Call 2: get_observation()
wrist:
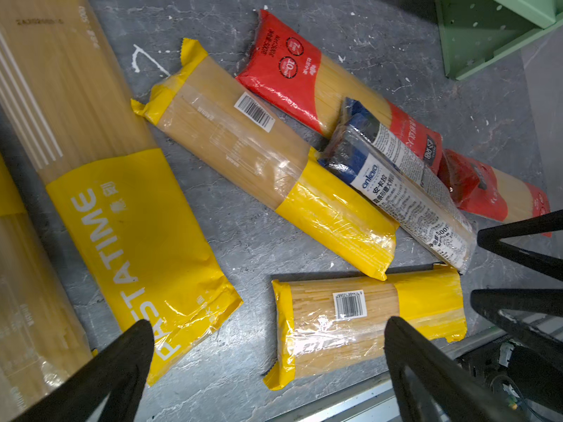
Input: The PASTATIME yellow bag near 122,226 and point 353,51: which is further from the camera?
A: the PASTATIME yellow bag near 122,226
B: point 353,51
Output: B
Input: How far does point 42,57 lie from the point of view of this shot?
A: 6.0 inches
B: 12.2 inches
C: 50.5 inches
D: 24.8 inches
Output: A
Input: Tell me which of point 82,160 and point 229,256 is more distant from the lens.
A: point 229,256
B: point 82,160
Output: A
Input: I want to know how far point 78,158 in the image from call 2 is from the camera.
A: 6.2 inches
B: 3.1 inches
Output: A
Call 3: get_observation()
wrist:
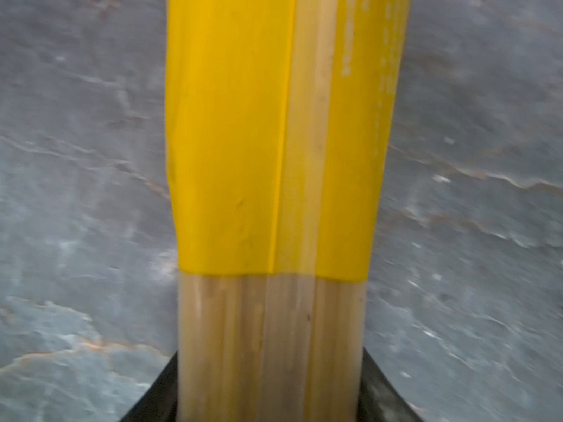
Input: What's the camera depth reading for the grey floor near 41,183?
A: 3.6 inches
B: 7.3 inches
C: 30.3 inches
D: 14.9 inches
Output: A
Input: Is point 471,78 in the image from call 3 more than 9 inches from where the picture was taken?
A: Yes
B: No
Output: B
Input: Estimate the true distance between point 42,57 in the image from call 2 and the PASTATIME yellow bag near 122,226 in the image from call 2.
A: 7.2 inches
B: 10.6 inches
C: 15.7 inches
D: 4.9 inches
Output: D
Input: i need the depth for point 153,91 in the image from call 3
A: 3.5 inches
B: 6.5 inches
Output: A
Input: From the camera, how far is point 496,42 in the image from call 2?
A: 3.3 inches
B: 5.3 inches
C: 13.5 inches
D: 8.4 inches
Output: C
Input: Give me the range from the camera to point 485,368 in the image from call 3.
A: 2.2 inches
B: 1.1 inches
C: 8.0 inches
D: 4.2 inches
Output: D
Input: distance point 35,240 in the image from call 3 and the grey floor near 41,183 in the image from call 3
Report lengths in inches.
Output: 0.9 inches
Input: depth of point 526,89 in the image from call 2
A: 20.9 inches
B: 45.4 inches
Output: A
